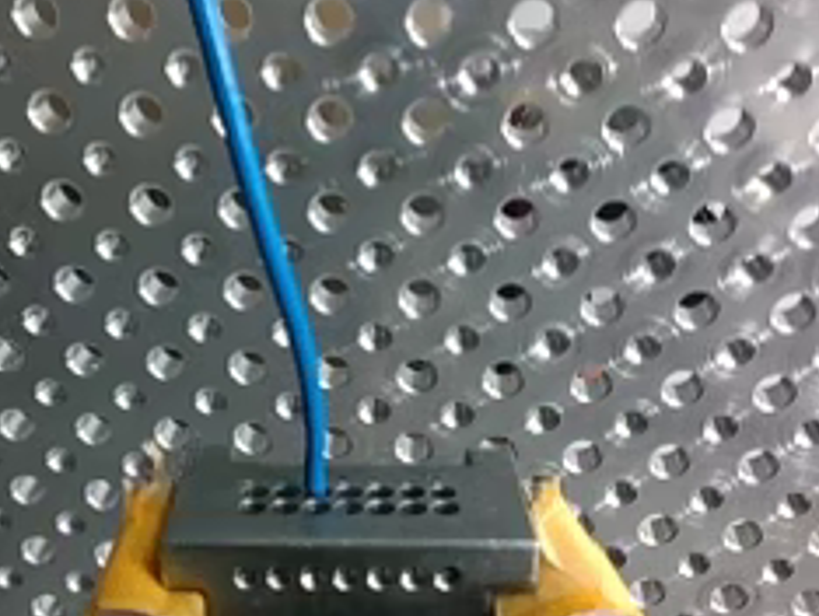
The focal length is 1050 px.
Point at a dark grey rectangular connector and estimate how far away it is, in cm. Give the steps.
Pixel: (383, 561)
Opposite edges: (166, 539), (533, 544)
Size in the image = √((533 - 166)² + (544 - 539)²) = 367 px
Real size ≈ 4.0 cm
Distance from the camera = focal length · real size / size in the image = 1050 · 4.0 / 367 = 11.4 cm
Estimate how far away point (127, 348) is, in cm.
25.3
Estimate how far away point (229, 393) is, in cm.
25.6
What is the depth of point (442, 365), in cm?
24.6
